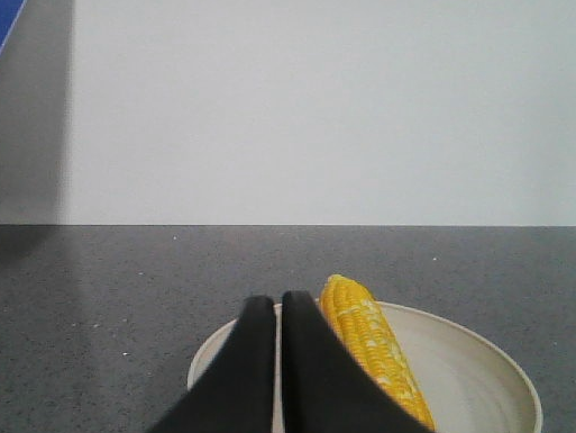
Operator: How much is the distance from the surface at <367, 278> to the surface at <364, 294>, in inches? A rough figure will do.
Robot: About 6in.
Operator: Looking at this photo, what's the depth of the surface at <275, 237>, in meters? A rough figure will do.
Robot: About 0.63m.
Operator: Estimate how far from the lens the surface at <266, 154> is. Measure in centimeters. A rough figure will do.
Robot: About 67cm.
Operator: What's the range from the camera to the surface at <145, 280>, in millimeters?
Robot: About 522mm.
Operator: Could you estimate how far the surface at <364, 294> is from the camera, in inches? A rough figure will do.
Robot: About 15in.
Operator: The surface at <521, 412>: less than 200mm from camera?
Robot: No.
